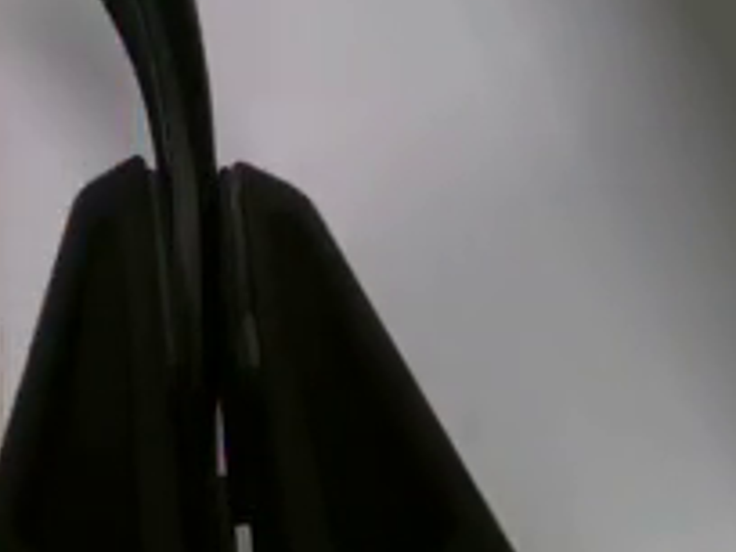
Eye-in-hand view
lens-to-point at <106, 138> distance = 230 millimetres
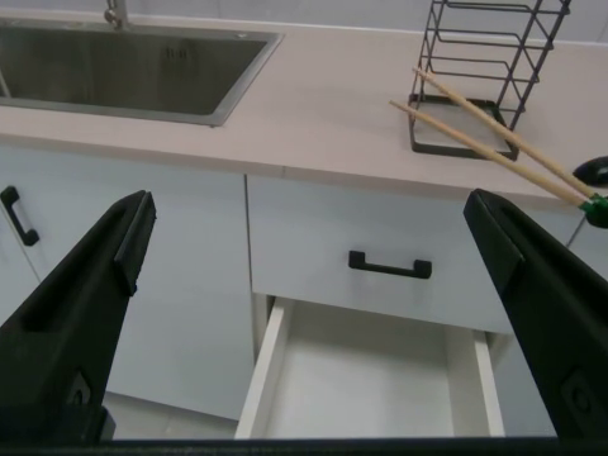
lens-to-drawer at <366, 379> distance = 715 millimetres
